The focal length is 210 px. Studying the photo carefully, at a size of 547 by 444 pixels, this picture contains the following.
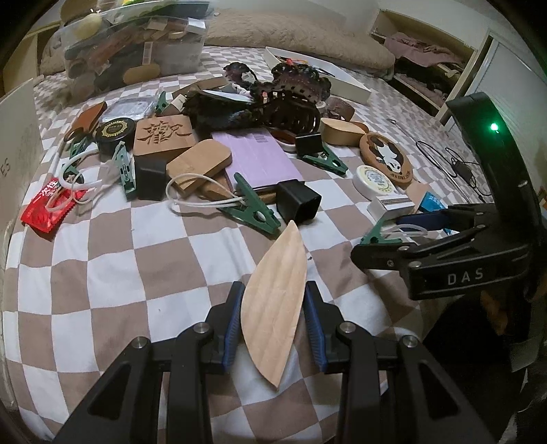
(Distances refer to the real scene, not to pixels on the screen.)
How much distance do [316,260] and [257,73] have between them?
0.48 meters

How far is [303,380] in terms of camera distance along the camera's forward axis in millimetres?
91

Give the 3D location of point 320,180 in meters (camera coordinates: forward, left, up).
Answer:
(0.202, -0.046, 0.041)

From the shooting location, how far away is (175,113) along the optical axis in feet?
0.66

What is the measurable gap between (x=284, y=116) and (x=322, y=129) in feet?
0.18

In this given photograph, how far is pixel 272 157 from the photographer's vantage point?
18.4 centimetres

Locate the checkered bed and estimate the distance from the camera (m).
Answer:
(113, 273), 0.100 m

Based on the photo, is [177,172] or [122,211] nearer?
[122,211]

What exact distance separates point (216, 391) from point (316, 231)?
0.13 m

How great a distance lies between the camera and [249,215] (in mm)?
144

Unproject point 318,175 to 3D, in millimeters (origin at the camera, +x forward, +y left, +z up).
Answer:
(205, -45, 46)

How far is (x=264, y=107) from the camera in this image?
20.4 centimetres

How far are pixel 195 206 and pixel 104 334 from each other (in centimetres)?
10.6

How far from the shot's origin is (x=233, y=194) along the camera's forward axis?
15.1 centimetres

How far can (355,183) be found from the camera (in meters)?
0.21

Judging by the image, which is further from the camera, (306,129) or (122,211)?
(306,129)

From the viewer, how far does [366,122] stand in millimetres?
375

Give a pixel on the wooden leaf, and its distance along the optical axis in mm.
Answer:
(274, 301), 100 mm

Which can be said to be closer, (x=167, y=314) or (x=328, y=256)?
(x=167, y=314)
